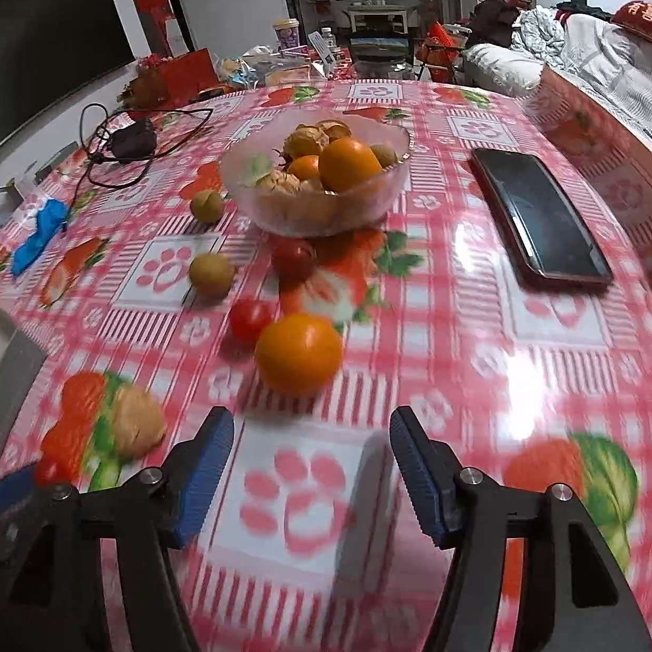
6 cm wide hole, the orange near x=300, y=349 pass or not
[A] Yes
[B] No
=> A
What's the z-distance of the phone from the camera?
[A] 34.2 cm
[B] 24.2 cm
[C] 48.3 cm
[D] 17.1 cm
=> D
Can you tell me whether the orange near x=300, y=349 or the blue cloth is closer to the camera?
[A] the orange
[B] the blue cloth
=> A
